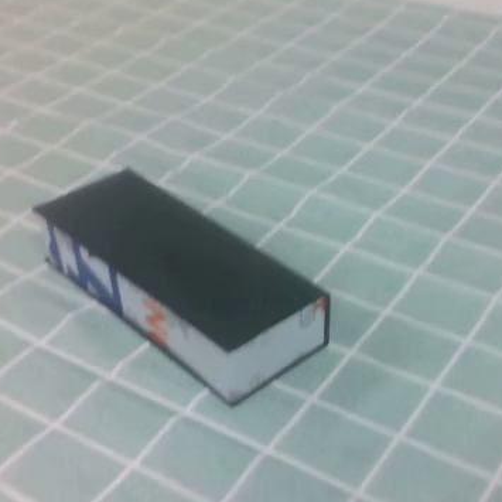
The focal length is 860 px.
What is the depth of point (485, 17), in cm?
81.4
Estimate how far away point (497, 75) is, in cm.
72.1
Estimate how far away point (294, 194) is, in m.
0.57
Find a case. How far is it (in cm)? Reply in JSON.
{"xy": [183, 265], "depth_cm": 45.0}
